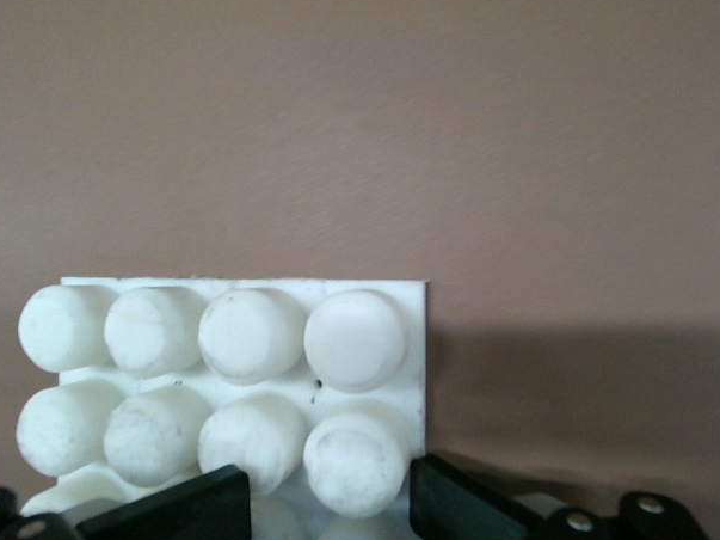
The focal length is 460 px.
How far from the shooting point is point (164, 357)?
13.2 cm

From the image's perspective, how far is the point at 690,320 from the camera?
0.118m

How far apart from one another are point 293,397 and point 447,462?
0.047m

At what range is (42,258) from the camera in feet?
0.571

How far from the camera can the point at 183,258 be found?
15.8cm

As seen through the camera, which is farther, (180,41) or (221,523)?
(180,41)

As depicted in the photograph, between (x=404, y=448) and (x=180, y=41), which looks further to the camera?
(x=180, y=41)

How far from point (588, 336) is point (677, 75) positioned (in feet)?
0.242

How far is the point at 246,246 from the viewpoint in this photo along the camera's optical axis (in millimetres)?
152

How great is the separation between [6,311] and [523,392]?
188mm

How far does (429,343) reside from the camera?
0.136 metres

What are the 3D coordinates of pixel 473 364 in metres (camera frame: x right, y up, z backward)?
(0.033, -0.027, -0.132)

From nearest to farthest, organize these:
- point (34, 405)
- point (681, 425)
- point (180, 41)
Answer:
point (681, 425) → point (34, 405) → point (180, 41)

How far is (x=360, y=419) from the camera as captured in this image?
0.385 feet

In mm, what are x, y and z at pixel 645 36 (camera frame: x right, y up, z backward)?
(78, 64, -123)

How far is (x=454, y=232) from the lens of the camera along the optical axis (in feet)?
0.442

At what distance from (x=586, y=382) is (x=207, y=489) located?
0.102 metres

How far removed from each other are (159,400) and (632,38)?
0.551 ft

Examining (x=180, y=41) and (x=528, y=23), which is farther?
(x=180, y=41)

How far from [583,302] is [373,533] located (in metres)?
0.085

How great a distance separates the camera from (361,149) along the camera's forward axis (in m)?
0.143

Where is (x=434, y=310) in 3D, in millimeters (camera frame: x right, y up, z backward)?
(22, -12, -135)

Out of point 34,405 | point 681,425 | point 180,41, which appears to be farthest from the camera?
point 180,41
